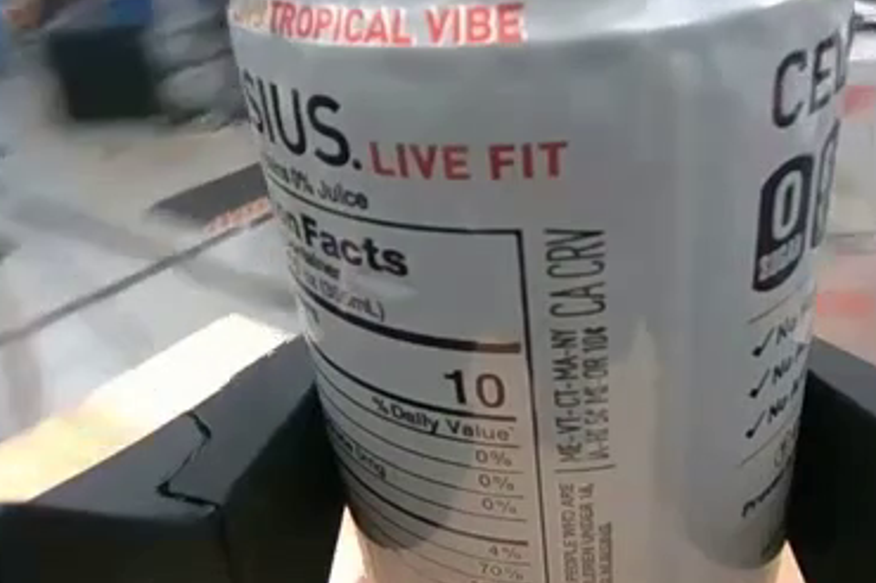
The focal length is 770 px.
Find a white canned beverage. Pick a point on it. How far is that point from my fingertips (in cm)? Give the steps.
Where the fingertips would meet: pixel (562, 344), depth ≈ 10.9 cm
White canned beverage: pixel (543, 209), depth ≈ 5.3 cm
Forward = object depth - fingertip depth = 5.3 - 10.9 = -5.6 cm
Right of the fingertips ≈ -0.7 cm
Down from the fingertips ≈ -1.9 cm
Total distance = sqrt(forward^2 + right^2 + down^2) = sqrt((-5.6)^2 + (-0.7)^2 + (-1.9)^2) = 6.0 cm
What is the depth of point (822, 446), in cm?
8.3
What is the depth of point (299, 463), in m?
0.075
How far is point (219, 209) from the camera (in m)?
3.143
